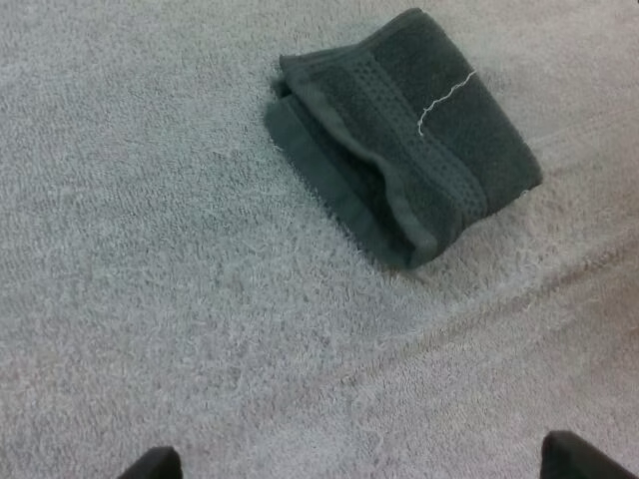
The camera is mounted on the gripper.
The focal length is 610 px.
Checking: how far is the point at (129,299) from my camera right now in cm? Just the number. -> 26.4
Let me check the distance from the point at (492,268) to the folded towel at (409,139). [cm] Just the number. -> 9.0
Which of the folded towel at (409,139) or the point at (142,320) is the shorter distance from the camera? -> point at (142,320)
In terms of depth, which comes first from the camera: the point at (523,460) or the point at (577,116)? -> point at (523,460)
